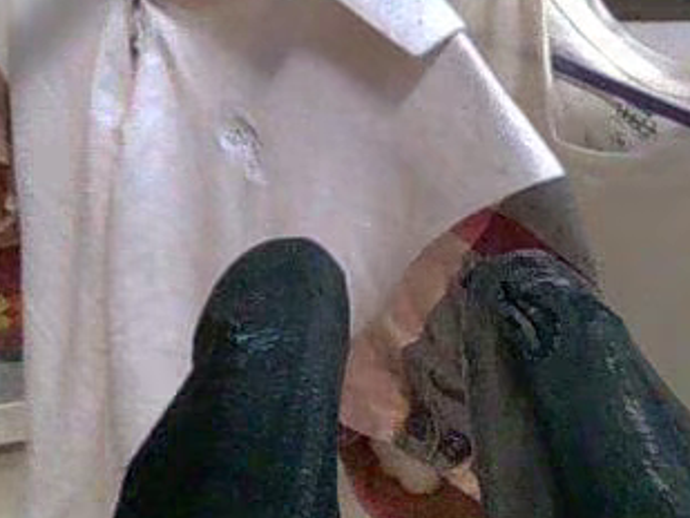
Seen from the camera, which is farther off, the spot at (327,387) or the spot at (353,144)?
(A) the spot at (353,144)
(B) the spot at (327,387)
A
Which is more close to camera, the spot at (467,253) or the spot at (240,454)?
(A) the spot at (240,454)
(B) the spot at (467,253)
A
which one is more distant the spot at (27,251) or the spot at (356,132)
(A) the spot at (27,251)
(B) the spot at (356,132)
A
